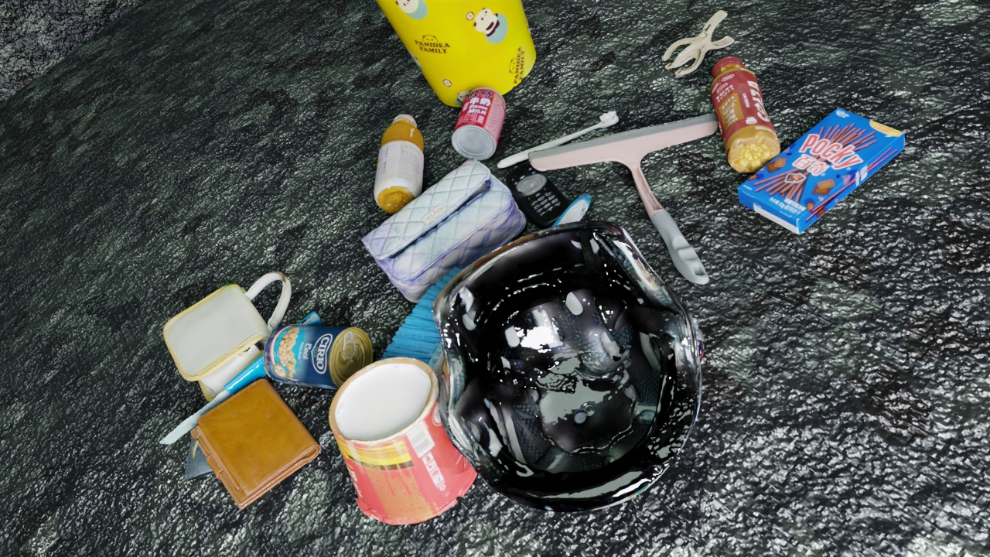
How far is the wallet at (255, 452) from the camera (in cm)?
81.5
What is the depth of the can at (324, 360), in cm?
85.7
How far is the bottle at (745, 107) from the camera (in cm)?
85.6
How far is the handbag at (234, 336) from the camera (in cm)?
96.3
